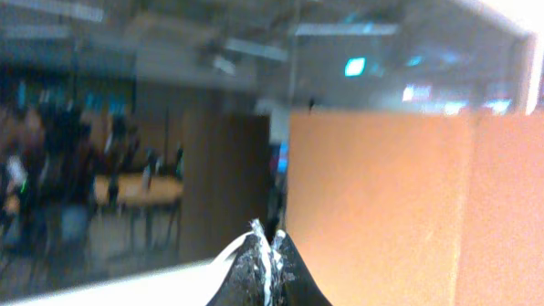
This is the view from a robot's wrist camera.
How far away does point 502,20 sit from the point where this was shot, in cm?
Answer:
76.1 centimeters.
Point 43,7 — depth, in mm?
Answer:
The depth is 952 millimeters.
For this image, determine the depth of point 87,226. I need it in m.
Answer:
I'd say 1.653 meters.
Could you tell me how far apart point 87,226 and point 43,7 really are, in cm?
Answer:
Approximately 118.5 centimeters.
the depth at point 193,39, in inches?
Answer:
Around 46.1 inches.
